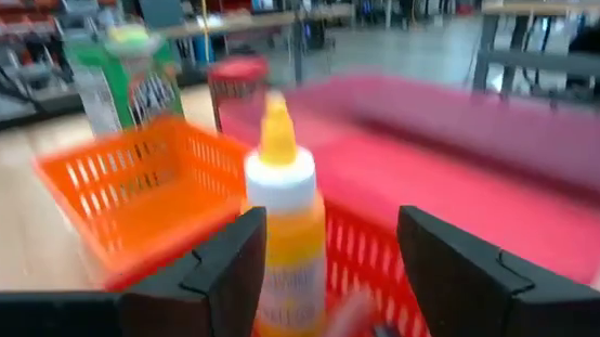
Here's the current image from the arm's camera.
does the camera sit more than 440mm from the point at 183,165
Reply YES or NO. NO
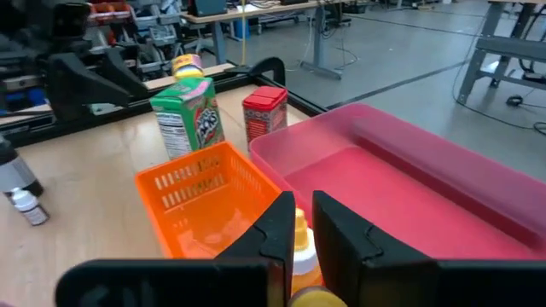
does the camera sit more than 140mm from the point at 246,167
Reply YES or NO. YES
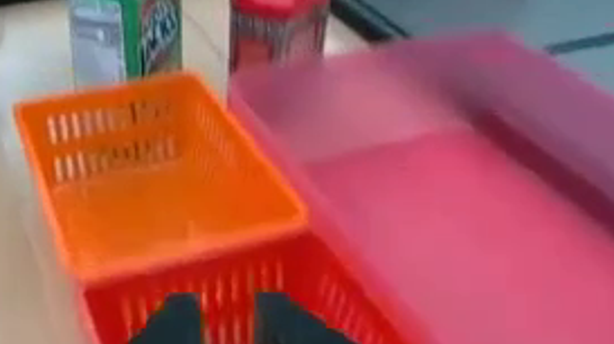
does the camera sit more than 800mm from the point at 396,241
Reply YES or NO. NO
